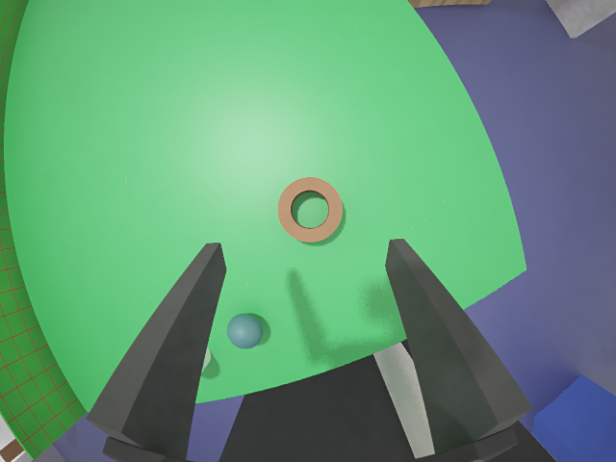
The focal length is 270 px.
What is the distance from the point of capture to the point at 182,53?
0.757 ft

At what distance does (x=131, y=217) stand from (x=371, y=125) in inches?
10.30

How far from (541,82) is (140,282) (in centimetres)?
164.2

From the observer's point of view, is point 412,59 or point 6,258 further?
point 6,258

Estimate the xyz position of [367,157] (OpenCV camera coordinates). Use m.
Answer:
(0.054, -0.067, 0.234)

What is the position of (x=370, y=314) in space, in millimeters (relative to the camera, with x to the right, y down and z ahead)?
(59, 79, 242)

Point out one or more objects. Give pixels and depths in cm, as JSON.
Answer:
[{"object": "ball", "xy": [244, 331], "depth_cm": 21.4}]

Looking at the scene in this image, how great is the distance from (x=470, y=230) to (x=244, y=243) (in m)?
0.221

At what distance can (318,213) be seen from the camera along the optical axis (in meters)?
0.238

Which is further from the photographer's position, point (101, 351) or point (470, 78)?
point (470, 78)

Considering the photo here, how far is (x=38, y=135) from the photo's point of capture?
24.1 centimetres

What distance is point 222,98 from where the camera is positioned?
0.233 meters

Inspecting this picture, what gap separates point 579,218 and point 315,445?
4.927 feet

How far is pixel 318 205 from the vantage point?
23.7 cm

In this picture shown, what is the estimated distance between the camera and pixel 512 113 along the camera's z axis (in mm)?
827

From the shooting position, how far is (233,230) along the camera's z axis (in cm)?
24.1

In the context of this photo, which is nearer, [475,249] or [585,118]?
[475,249]

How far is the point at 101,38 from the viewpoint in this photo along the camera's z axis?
230mm
